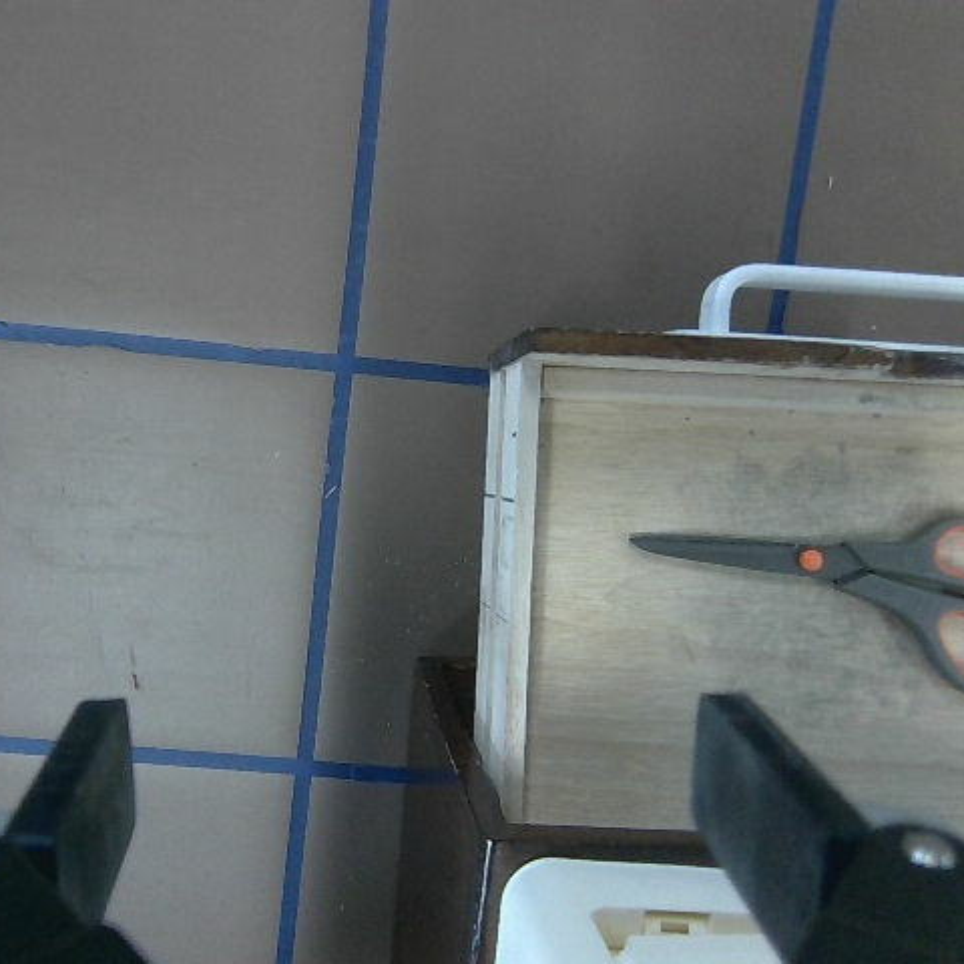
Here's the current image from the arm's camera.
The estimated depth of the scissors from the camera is 418mm.
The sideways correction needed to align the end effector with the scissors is 239mm right.
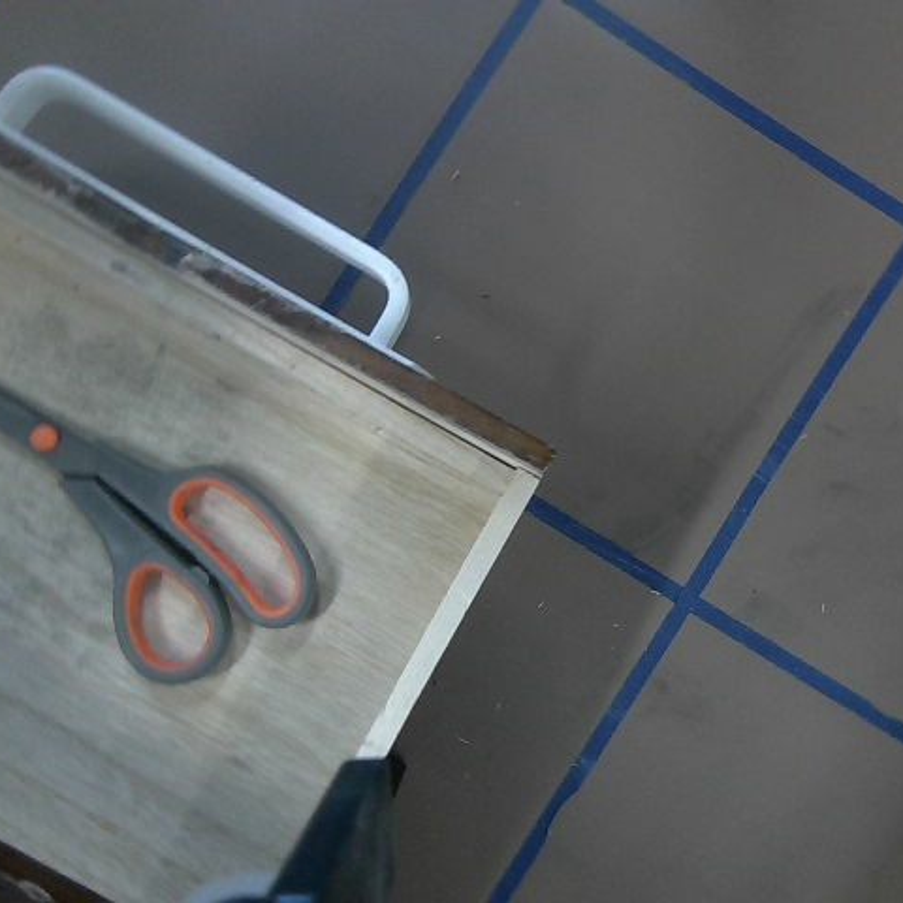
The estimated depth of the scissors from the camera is 335mm.
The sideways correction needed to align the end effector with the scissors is 165mm left.
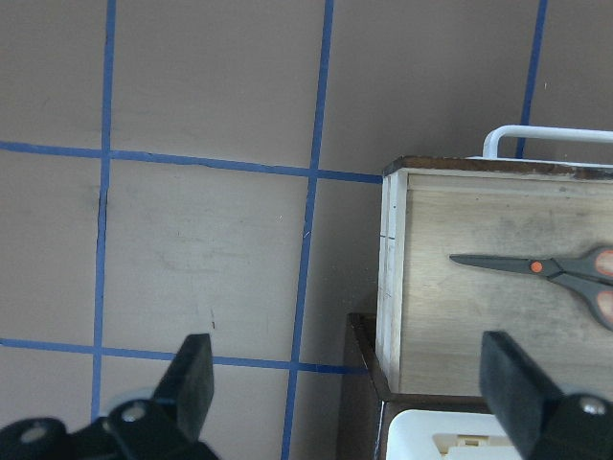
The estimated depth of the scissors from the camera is 418mm.
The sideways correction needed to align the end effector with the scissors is 238mm right.
